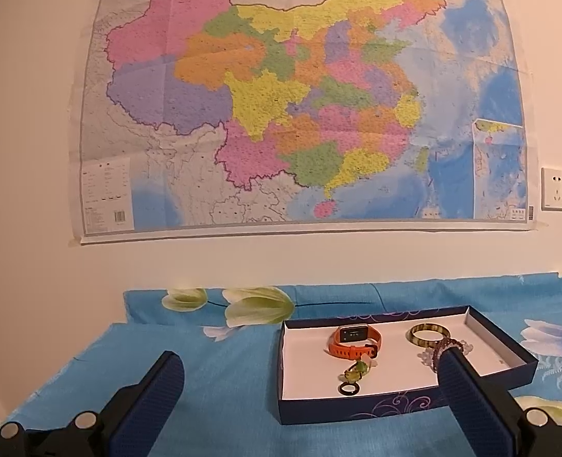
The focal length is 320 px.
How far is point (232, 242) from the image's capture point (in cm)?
55.1

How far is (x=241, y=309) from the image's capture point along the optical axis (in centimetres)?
53.7

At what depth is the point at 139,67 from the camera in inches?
20.70

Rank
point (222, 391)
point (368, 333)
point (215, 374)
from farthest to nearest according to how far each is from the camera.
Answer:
1. point (368, 333)
2. point (215, 374)
3. point (222, 391)

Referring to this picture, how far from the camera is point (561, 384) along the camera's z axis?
0.226 meters

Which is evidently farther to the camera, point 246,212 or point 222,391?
point 246,212

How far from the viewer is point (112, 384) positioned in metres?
0.318

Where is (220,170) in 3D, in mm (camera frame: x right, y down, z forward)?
(-105, -101, 538)

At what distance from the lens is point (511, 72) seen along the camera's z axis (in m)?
0.458

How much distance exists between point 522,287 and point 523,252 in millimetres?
73

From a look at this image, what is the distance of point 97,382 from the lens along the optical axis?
1.045 ft

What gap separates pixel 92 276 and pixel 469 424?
27.45 inches

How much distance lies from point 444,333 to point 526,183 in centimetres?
36.0

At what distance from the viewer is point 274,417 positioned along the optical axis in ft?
0.896

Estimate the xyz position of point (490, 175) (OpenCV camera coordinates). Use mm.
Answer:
(387, -109, 493)

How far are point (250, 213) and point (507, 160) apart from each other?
0.498 m

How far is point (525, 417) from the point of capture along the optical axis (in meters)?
0.051

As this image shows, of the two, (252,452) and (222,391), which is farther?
(222,391)

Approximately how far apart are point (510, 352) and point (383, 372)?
0.175 m

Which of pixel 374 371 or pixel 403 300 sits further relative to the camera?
pixel 403 300

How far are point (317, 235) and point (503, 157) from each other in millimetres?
394

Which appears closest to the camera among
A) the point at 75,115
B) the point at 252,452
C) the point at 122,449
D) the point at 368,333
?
the point at 122,449

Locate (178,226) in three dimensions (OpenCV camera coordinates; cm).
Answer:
(-18.7, -0.6, 55.7)
